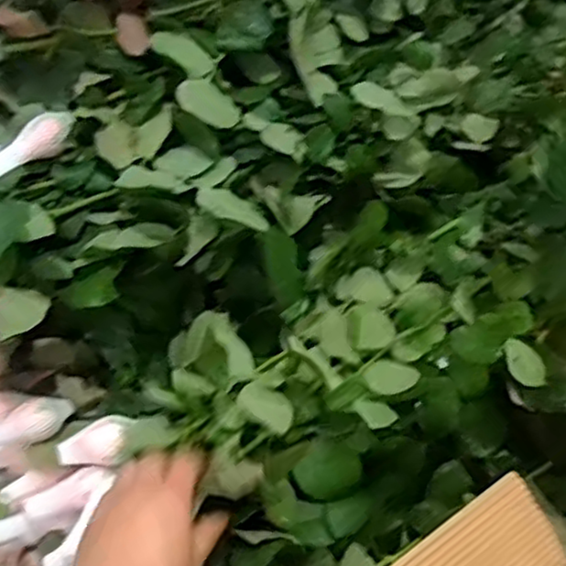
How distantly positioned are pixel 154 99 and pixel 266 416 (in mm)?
285

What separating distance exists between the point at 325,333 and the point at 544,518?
226 millimetres

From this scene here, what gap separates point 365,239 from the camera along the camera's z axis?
557mm

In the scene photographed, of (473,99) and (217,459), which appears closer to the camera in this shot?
(217,459)

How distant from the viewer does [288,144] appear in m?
0.580

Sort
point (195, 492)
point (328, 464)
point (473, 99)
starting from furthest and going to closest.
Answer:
point (473, 99) → point (328, 464) → point (195, 492)

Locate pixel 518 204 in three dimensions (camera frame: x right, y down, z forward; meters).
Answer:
(0.206, -0.068, 0.623)

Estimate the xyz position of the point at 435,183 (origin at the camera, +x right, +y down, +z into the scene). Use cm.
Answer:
(13.7, -8.9, 63.6)

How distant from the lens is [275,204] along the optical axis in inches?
22.87

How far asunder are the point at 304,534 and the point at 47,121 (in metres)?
0.365

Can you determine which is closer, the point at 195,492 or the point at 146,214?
the point at 195,492

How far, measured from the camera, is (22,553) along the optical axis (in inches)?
20.78

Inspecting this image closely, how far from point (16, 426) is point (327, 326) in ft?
0.823

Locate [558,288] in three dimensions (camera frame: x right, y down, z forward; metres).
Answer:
(0.228, 0.005, 0.589)

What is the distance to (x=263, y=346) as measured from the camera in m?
0.575

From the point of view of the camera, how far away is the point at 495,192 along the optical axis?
0.627 metres

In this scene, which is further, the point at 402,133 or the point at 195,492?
the point at 402,133

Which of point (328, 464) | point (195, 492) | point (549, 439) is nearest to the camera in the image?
point (195, 492)

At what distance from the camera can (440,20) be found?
718 millimetres

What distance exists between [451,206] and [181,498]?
1.191 feet

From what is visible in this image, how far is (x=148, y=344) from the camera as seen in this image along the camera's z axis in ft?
1.894

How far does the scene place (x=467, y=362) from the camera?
1.772 feet

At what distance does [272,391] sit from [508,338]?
19.4cm
